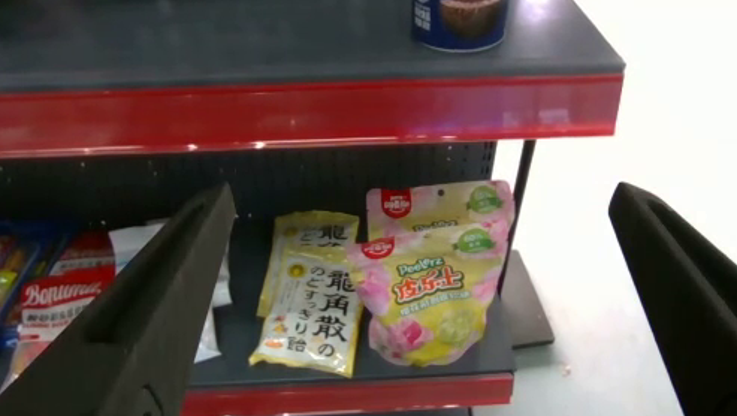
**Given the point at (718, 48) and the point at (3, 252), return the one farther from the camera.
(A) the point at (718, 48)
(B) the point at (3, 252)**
A

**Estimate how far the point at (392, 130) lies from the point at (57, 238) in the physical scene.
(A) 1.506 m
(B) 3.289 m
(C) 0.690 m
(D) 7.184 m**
C

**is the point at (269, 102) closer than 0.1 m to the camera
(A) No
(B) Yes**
A

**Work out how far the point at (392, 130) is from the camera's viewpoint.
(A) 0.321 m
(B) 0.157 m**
A

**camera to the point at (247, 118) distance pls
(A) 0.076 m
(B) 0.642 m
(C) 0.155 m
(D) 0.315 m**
D

